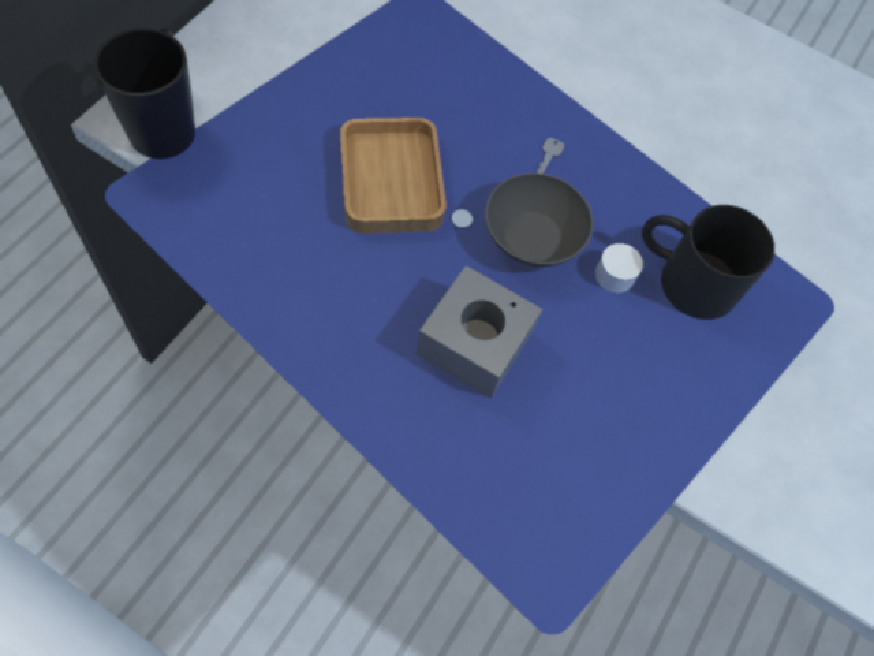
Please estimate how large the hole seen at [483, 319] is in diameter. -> ~0.040 meters
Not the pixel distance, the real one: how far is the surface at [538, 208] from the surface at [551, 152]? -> ~0.076 meters
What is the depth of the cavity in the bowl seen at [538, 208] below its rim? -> ~0.032 meters
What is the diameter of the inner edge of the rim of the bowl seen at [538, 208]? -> ~0.101 meters
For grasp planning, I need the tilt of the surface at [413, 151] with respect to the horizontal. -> ~0 degrees
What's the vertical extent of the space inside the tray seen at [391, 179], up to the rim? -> ~0.017 meters
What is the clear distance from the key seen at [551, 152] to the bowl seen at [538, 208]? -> ~0.035 meters
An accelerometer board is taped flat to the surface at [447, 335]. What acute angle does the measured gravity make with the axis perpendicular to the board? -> ~1 degree
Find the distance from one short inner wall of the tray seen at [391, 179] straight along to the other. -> ~0.115 meters
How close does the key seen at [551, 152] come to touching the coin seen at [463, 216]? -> ~0.090 meters
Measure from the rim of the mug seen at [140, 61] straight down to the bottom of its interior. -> ~0.097 meters
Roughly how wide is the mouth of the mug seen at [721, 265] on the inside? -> ~0.074 meters
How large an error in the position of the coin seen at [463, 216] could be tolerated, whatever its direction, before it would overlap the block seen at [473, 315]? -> ~0.071 meters
